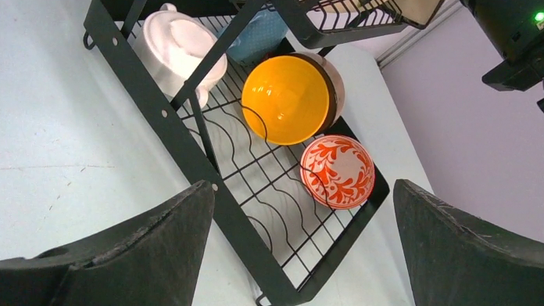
If the left and right halves of the photo were swapped, would the white two-handled cup end up in the left half? no
Suppose you trimmed away the left half of the picture. Would most of the white two-handled cup remain? no
